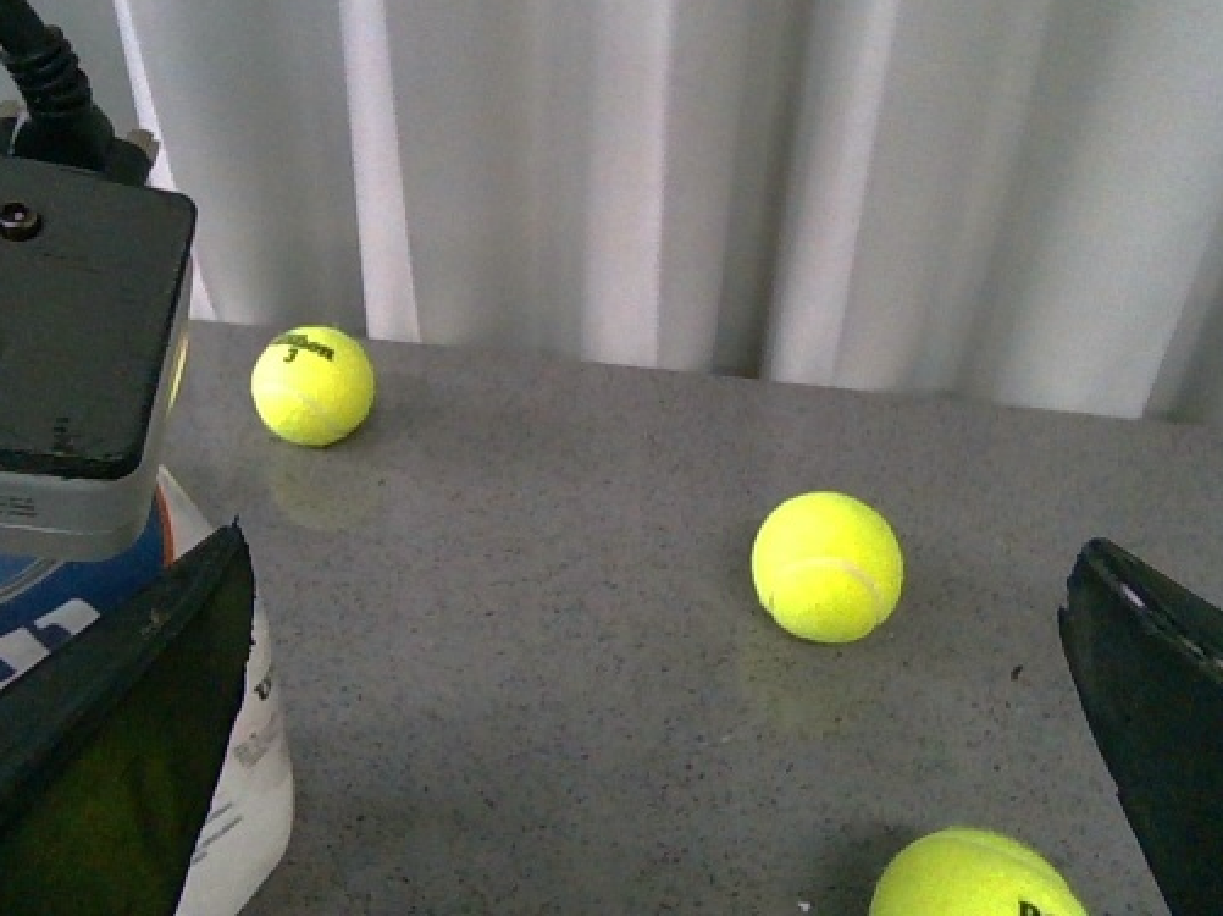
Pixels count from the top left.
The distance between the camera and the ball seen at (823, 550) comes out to 17 in.
